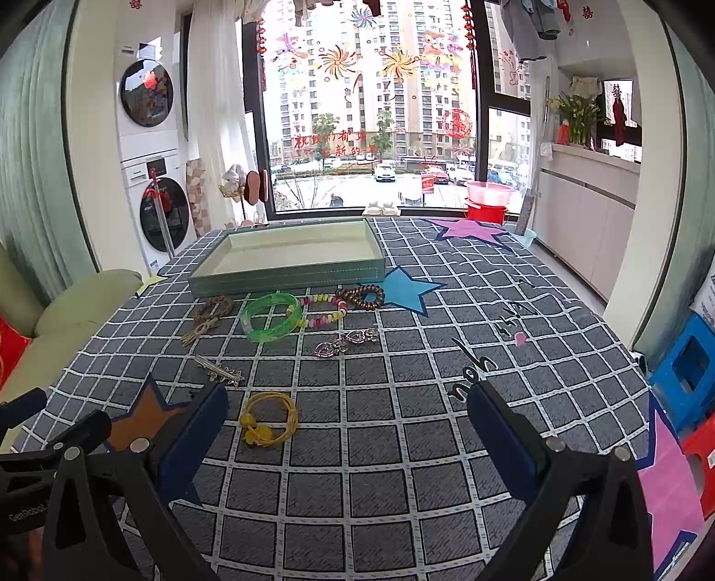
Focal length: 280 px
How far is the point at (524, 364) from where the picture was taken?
about 24.3 cm

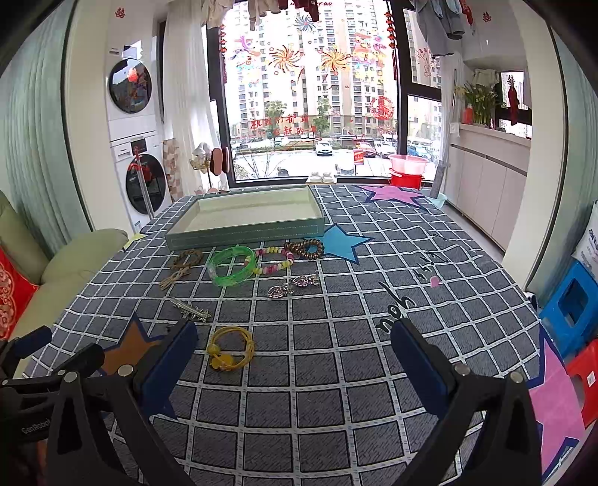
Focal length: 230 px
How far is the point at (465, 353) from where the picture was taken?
about 17.3 cm

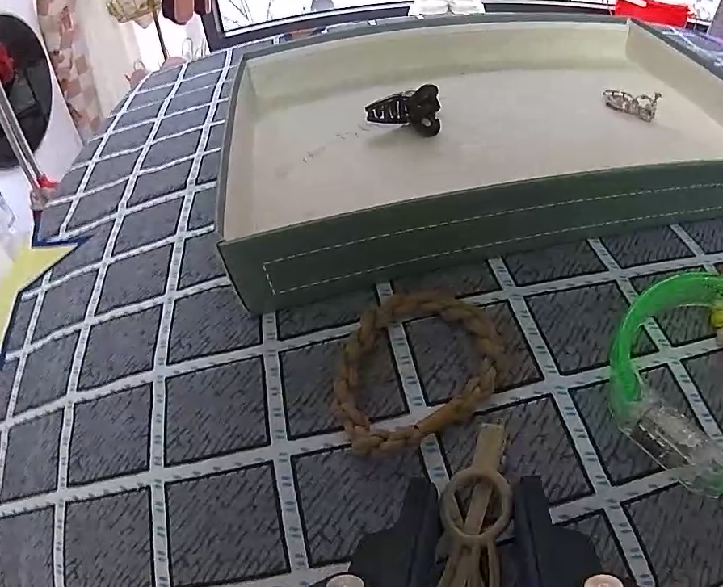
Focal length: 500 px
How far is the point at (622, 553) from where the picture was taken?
about 10.2 cm

